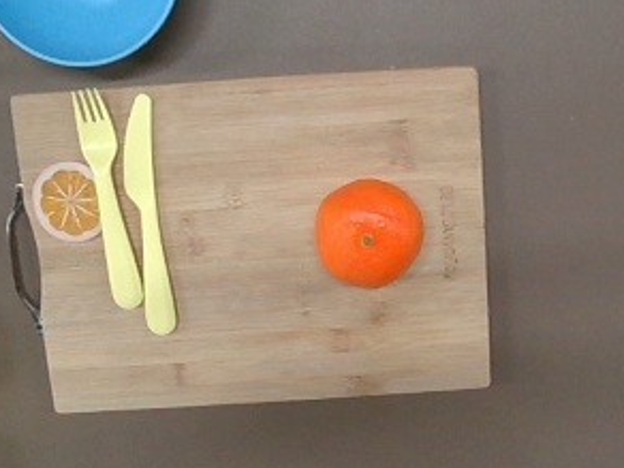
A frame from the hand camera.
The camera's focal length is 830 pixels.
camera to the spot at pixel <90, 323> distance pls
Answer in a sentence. From the viewpoint of this photo, the spot at pixel <90, 323> is 62.5 cm away.
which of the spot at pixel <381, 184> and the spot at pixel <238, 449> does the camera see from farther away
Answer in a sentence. Ranking the spot at pixel <381, 184> and the spot at pixel <238, 449> by depth, the farther comes out as the spot at pixel <238, 449>.
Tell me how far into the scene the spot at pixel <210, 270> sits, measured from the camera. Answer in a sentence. The camera's distance to the spot at pixel <210, 270> comes out to 61.3 cm.
